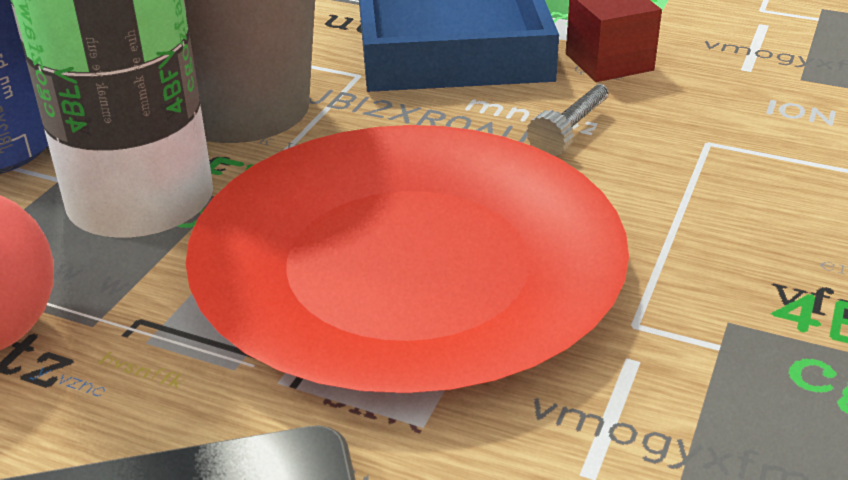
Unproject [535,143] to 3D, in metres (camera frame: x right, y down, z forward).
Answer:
(0.048, -0.042, 0.463)

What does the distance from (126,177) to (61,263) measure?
4.1cm

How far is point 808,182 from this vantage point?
0.445 meters

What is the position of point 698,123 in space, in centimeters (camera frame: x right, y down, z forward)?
(12.4, -5.2, 48.4)

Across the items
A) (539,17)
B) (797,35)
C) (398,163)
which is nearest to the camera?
(398,163)

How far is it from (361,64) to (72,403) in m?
0.247

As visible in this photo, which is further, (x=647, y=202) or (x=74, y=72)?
(x=647, y=202)

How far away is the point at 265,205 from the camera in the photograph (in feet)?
1.371

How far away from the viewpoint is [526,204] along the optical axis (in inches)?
16.54

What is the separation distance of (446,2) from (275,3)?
0.167 metres

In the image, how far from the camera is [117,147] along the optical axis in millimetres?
396

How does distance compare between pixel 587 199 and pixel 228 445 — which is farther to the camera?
pixel 587 199

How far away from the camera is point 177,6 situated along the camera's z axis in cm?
38.9

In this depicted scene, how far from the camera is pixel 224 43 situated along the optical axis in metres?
0.440

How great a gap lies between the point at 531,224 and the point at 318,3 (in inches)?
9.48

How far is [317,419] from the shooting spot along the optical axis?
34.1cm

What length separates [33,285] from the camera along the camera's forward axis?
0.349 metres
